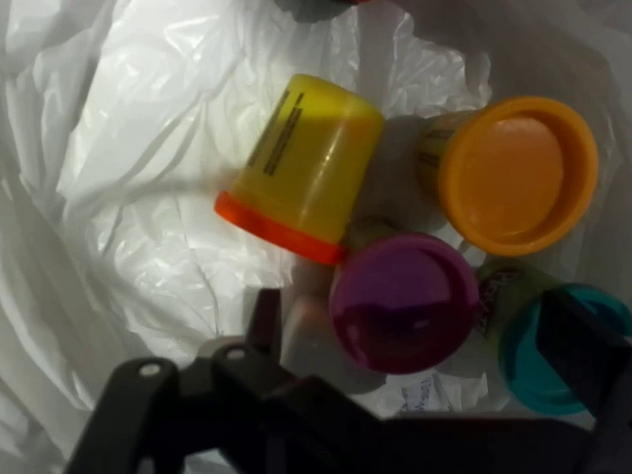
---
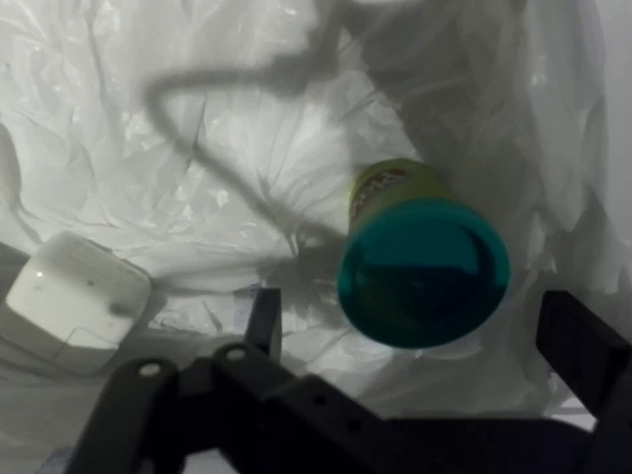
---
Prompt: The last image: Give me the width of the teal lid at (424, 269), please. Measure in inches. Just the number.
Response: 2.0

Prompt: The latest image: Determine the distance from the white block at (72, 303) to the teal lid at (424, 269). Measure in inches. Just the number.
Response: 5.2

